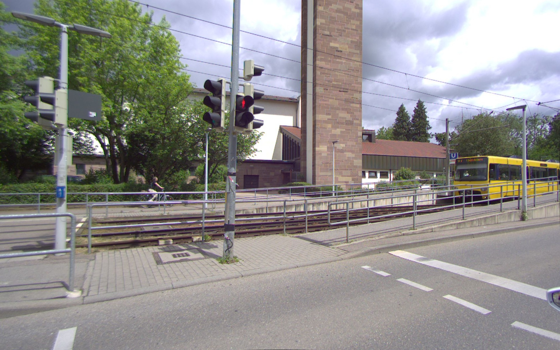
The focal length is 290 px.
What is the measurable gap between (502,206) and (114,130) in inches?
809

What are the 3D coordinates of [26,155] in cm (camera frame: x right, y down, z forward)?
(-1586, -132, 1779)

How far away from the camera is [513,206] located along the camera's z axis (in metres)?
10.4

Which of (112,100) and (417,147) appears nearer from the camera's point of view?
(112,100)

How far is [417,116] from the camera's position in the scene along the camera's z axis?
183 feet

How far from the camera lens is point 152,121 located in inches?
599

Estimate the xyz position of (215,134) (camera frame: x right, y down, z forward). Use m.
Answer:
(-4.66, -2.85, 20.02)

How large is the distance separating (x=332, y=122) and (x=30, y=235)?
24.5 m

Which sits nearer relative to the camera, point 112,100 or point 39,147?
point 112,100

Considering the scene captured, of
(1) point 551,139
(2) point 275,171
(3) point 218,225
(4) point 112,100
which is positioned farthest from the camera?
(1) point 551,139

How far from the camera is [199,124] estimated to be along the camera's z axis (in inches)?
685

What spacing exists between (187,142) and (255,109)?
44.1 ft

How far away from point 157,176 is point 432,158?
105 feet

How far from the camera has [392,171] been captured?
34269 mm

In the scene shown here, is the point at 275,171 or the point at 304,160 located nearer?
the point at 304,160

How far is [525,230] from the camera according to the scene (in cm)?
852

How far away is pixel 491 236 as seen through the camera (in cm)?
750

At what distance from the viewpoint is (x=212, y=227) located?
9300mm

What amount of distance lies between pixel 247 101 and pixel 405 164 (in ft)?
109

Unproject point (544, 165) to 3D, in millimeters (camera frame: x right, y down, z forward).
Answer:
(23345, -969, 25571)

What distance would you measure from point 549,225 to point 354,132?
20.2 metres

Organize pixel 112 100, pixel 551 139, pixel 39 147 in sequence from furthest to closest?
pixel 551 139, pixel 39 147, pixel 112 100

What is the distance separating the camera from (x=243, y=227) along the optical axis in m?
9.57
